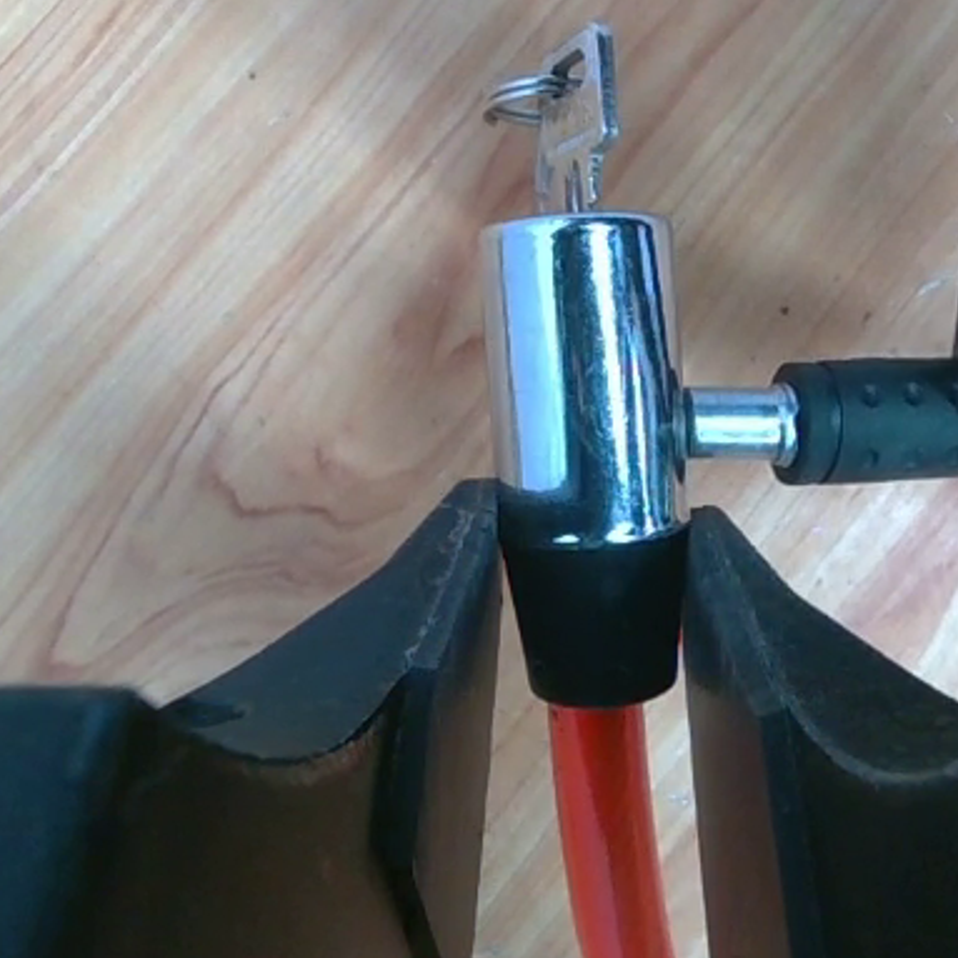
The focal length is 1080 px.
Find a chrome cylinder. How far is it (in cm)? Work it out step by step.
Position in the image: (571, 263)
Endpoints: (573, 213), (596, 545)
Size in pixels = sqrt((596 - 573)**2 + (545 - 213)**2) = 333 px
True size ~ 3.9 cm
Distance = focal length * true size / size in pixels = 1080 * 3.9 / 333 = 12.6 cm
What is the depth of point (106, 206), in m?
0.187
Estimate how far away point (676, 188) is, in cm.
19.3
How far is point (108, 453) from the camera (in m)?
0.184
